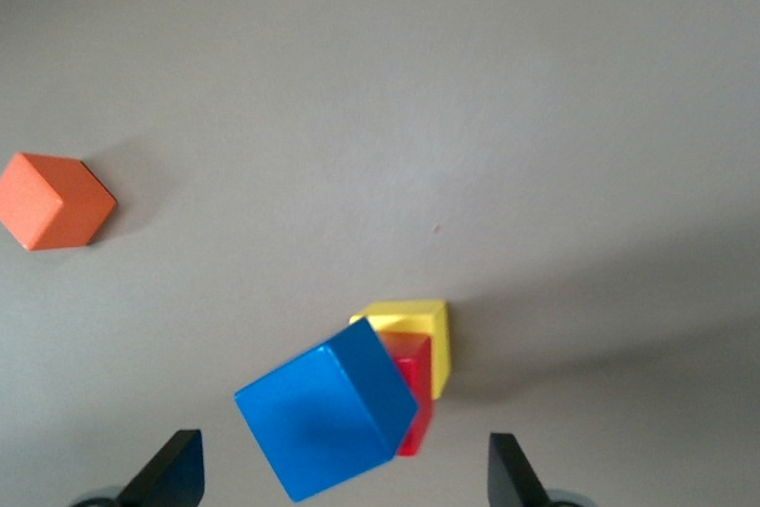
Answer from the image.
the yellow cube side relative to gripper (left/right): Right.
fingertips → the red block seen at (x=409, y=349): 7.3 cm.
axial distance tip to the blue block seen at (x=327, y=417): 1.1 cm.
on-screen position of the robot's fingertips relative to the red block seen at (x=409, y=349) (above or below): Below.
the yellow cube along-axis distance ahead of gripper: 10.8 cm.
